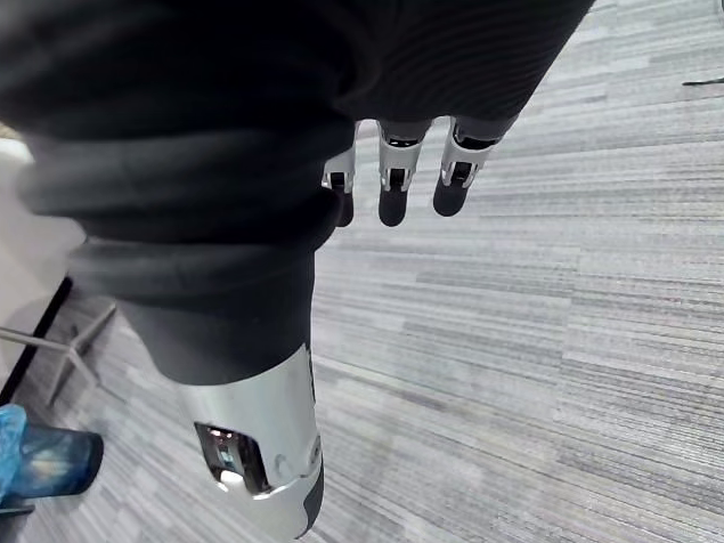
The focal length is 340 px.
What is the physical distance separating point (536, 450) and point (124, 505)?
91.0 cm

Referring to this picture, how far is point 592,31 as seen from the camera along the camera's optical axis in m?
0.74

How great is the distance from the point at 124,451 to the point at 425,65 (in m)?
1.13

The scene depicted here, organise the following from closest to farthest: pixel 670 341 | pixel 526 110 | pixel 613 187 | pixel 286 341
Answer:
1. pixel 286 341
2. pixel 670 341
3. pixel 613 187
4. pixel 526 110

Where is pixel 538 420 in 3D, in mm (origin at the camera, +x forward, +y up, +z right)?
(479, -208, 246)

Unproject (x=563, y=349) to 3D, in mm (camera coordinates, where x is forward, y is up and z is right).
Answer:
(505, -114, 293)

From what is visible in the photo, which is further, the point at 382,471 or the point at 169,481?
the point at 169,481

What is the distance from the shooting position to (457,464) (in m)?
0.50

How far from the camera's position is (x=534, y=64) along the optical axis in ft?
0.22

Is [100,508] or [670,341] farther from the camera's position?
[100,508]

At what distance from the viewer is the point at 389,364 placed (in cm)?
62.4

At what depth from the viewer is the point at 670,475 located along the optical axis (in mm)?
392

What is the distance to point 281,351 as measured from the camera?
6.4cm

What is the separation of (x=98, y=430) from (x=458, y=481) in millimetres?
1020

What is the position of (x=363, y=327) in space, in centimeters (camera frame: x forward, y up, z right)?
(68.7, -11.4, 0.2)

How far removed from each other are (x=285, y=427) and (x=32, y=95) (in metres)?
0.07

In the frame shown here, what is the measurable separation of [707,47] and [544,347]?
60.6cm

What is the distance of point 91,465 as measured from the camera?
2.897 ft

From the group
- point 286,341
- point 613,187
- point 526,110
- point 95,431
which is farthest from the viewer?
point 95,431

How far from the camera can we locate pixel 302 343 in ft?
0.23

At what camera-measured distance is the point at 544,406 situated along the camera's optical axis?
0.48 meters

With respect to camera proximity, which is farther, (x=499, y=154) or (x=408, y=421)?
(x=499, y=154)

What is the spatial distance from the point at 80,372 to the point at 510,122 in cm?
151.4
